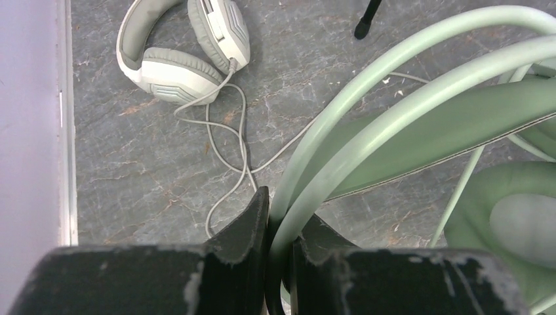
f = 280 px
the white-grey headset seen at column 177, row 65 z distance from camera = 33.8 cm
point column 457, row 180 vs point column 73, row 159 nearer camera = point column 457, row 180
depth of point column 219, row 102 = 42.8 cm
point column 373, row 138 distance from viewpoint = 7.8 cm
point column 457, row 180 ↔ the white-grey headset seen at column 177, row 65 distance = 38.0 cm
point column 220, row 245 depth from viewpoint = 7.9 cm
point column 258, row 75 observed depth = 42.2 cm
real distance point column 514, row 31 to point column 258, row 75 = 34.8 cm
